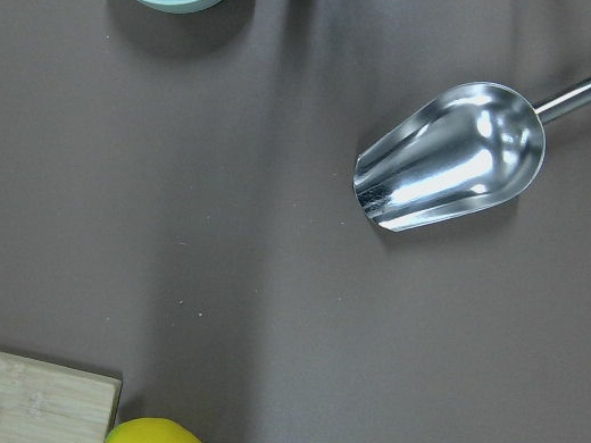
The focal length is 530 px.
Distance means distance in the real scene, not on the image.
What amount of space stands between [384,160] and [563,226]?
0.519 feet

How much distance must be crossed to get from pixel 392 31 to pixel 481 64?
8.1 centimetres

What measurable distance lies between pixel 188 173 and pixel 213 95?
72 mm

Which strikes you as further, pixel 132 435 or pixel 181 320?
pixel 181 320

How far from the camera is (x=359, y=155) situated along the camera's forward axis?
45.0 cm

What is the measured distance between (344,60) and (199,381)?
0.30 m

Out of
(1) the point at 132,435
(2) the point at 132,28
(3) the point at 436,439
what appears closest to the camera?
(1) the point at 132,435

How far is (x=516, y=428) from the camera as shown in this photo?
43.2 cm

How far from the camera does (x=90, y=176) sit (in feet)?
1.49

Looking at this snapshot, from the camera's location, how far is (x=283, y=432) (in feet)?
1.43

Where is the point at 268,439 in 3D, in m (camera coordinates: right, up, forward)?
(-0.022, -0.178, 0.435)

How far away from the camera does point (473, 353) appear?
43.7 centimetres

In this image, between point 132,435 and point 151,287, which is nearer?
point 132,435

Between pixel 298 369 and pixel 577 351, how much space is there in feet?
0.74

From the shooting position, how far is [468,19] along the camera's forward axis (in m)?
0.46

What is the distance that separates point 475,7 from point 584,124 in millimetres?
136

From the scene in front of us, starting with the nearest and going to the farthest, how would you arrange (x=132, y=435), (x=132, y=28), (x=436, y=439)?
(x=132, y=435)
(x=436, y=439)
(x=132, y=28)

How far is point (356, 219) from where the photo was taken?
17.57 inches

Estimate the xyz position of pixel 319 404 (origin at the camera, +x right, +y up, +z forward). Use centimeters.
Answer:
(2.0, -15.0, 43.6)

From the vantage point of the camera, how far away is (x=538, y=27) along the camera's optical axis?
17.91 inches

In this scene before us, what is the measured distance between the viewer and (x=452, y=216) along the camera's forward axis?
41.7 cm

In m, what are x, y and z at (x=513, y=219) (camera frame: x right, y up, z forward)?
(0.180, 0.002, 0.444)

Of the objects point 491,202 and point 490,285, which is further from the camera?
point 490,285
